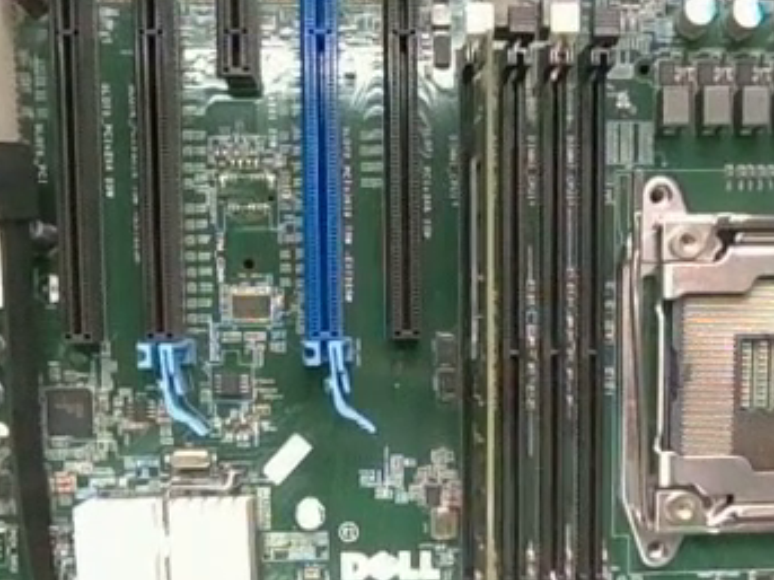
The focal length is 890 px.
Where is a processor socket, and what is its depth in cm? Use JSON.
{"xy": [759, 319], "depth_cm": 23.4}
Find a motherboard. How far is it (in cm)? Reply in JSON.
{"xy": [484, 287], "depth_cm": 22.2}
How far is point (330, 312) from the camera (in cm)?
22.3
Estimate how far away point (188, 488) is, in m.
0.23
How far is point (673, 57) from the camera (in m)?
0.23
